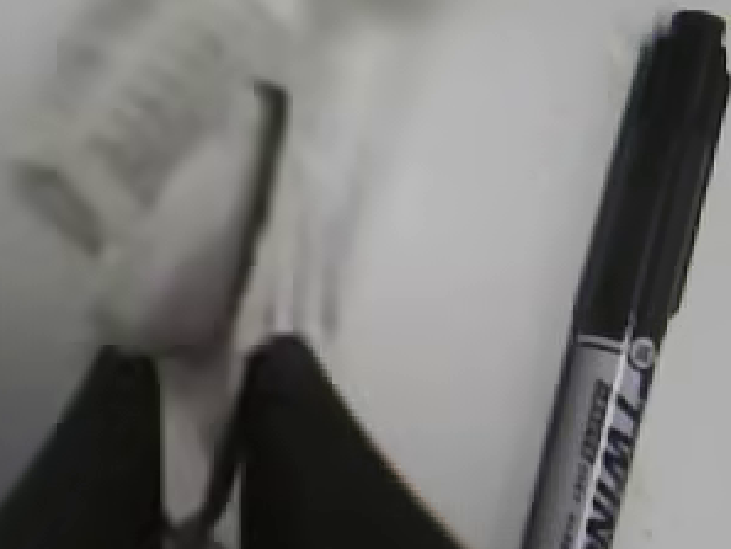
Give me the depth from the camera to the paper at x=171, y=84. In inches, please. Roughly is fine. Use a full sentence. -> The range from the camera to the paper at x=171, y=84 is 6 inches.
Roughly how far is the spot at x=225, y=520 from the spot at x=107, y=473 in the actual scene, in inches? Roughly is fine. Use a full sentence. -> Taking depth into account, the spot at x=225, y=520 and the spot at x=107, y=473 are 2 inches apart.
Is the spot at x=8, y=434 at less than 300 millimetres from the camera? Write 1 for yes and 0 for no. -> 1
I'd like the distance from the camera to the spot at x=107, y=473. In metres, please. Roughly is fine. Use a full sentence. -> In camera coordinates, the spot at x=107, y=473 has a depth of 0.09 metres.
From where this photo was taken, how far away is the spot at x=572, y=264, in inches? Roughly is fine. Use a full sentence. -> In this image, the depth of the spot at x=572, y=264 is roughly 7 inches.
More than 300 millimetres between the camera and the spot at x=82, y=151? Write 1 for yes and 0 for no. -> 0
